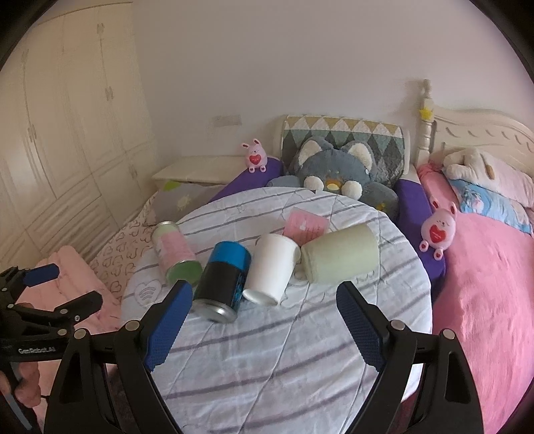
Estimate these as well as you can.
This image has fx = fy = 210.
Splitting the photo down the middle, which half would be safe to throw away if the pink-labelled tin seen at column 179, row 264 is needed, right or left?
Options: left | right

right

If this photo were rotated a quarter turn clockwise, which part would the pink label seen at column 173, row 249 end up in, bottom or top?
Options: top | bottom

top

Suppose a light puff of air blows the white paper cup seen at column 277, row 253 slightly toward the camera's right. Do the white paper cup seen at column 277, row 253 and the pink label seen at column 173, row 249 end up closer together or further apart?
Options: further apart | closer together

further apart

